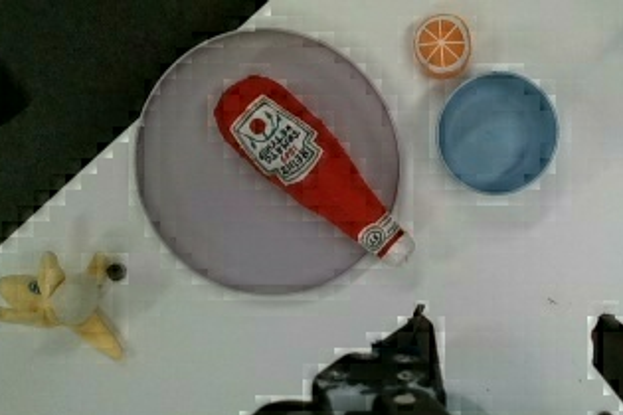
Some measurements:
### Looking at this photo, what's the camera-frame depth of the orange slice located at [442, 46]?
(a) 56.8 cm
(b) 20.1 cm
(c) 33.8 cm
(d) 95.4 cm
a

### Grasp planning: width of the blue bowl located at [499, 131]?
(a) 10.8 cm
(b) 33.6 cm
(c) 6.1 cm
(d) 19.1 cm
a

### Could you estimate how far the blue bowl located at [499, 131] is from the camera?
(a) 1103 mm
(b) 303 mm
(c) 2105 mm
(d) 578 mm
d

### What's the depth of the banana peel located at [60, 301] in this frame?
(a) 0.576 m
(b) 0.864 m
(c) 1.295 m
a

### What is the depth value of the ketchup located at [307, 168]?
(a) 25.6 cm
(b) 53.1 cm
b

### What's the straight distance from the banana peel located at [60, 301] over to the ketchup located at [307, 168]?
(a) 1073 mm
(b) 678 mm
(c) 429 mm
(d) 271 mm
d

